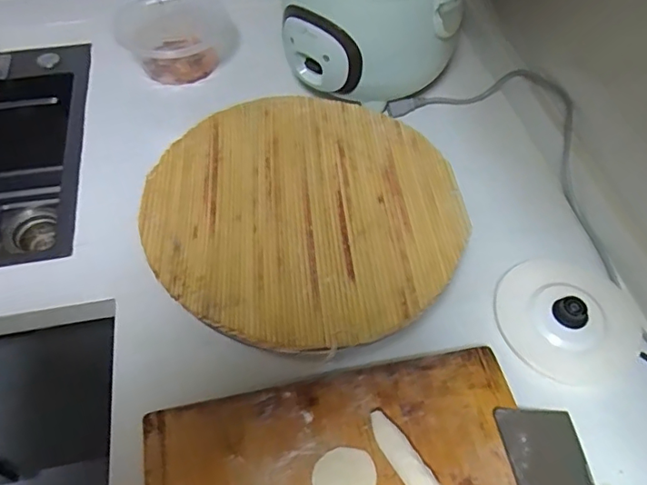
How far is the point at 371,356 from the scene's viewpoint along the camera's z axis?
1.855 feet

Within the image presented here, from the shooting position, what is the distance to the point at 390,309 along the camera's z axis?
19.00 inches

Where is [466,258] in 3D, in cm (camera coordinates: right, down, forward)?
(16.6, 1.8, 61.2)

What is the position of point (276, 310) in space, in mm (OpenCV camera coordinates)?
(-43, 62, 478)

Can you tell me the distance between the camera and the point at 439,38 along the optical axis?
68.6 centimetres

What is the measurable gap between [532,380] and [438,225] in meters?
0.190

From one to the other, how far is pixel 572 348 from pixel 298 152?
0.367 metres

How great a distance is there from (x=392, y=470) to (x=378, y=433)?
33 mm

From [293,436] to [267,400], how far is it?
42 mm

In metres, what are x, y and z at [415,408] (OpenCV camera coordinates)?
(0.089, 0.161, 0.511)

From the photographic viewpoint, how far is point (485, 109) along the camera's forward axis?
2.614 ft

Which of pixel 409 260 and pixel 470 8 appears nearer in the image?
pixel 409 260

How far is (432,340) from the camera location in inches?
22.61

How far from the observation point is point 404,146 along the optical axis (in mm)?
607

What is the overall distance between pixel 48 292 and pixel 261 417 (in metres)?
0.299

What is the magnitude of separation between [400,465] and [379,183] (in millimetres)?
282

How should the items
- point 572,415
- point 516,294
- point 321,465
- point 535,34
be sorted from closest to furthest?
point 321,465 → point 572,415 → point 516,294 → point 535,34

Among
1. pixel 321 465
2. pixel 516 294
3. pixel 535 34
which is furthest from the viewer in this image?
pixel 535 34

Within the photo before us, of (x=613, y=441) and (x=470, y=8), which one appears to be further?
(x=470, y=8)

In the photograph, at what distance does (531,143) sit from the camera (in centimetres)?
74.6

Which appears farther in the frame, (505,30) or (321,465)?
(505,30)

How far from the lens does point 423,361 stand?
1.769 feet

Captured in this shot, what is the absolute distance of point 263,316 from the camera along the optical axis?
1.559ft
